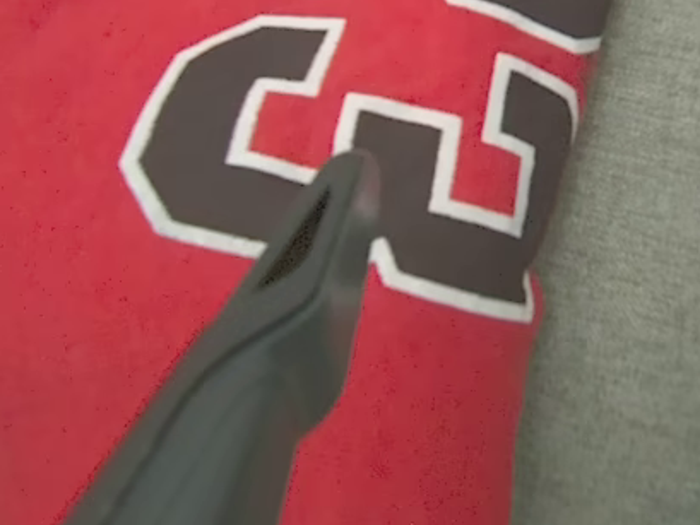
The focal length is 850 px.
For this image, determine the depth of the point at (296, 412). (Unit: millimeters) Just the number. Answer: 85
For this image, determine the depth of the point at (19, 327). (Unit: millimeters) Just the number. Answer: 157
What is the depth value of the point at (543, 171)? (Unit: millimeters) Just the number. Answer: 139
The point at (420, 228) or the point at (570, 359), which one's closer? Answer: point at (420, 228)
